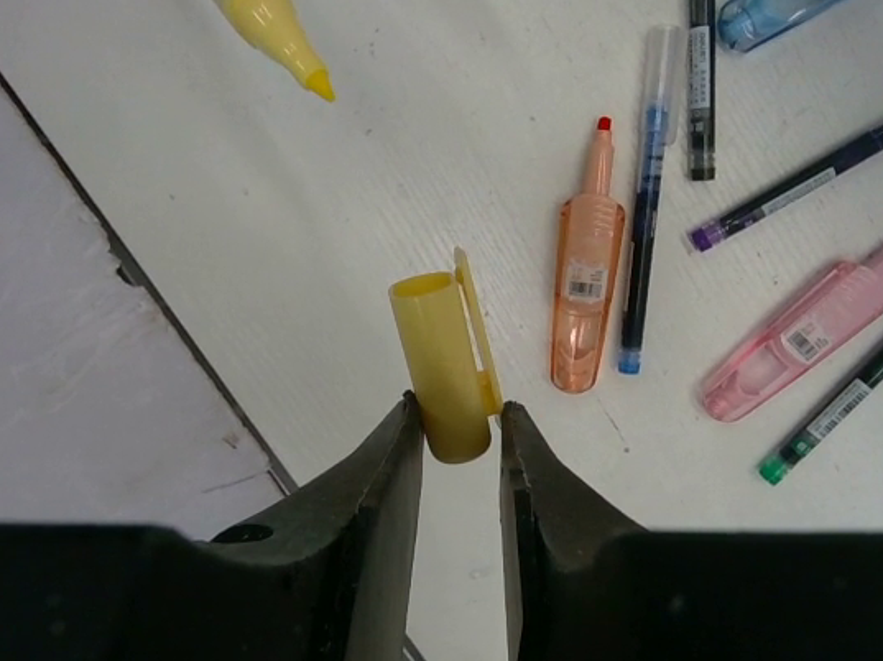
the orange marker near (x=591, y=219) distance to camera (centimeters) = 26
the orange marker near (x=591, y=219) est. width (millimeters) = 25
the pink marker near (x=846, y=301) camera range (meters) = 0.26
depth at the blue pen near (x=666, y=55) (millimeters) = 251
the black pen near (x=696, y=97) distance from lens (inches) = 10
